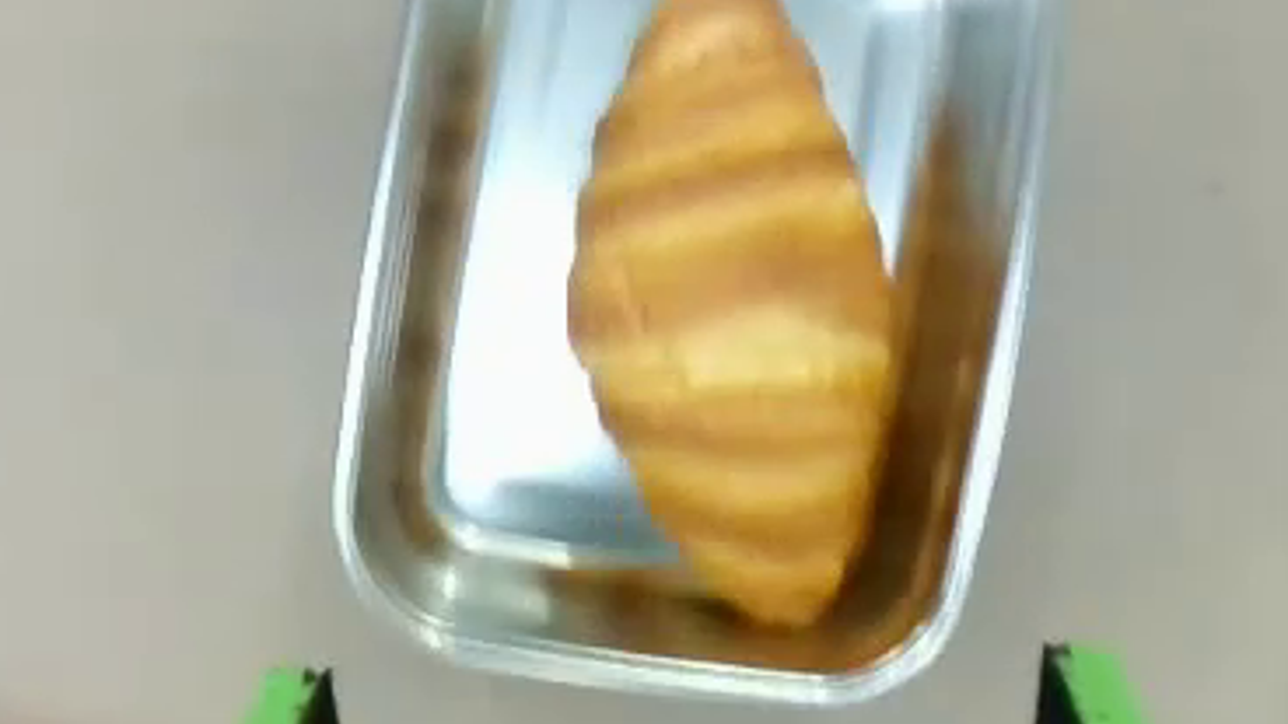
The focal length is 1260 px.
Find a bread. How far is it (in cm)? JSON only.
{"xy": [729, 281], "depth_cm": 24.7}
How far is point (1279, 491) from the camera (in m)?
0.307
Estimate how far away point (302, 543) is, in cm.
29.4
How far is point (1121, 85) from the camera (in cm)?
29.9
